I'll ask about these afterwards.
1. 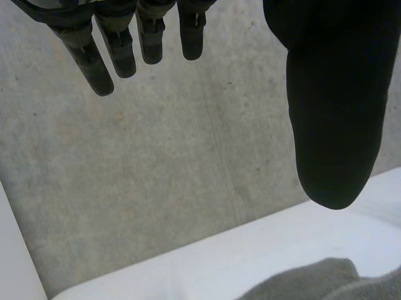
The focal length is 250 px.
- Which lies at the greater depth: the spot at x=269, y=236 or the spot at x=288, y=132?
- The spot at x=288, y=132
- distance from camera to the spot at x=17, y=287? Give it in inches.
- ~22.1 inches
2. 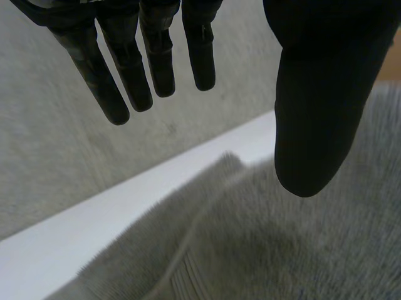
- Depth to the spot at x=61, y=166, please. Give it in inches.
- ~19.4 inches
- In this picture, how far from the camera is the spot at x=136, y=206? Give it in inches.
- ~16.9 inches
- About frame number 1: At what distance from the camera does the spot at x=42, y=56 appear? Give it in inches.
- ~23.7 inches
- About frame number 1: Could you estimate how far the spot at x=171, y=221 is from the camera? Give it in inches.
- ~28.0 inches
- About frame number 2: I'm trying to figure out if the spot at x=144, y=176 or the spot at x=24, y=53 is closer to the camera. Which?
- The spot at x=24, y=53
